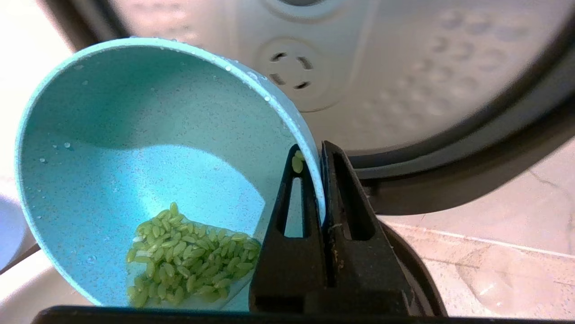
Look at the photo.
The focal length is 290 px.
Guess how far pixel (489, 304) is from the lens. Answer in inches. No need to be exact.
Roughly 15 in
